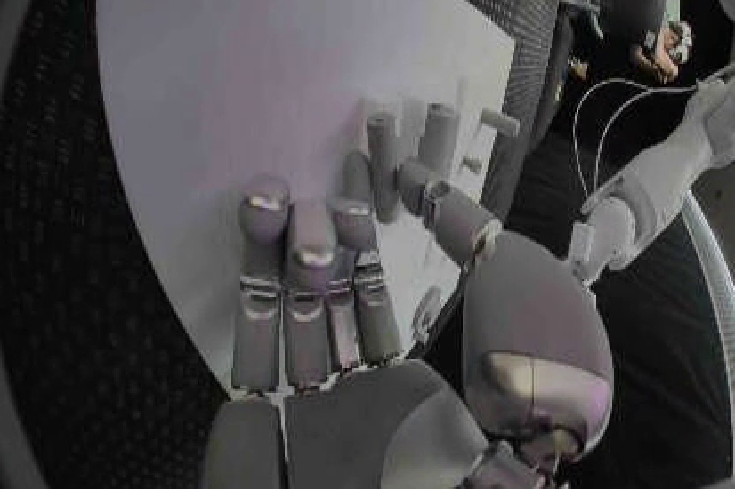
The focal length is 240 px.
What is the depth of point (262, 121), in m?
0.084
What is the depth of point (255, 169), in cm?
8.9
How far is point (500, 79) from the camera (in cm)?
27.0
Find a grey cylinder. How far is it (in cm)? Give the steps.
Pixel: (436, 150)
Edges: (424, 137), (456, 143)
Span in the image = sqrt((456 - 424)^2 + (143 - 137)^2) = 33 px
Actual span ≈ 2.1 cm
Depth = focal length * actual span / span in the image = 240 * 2.1 / 33 = 15.3 cm
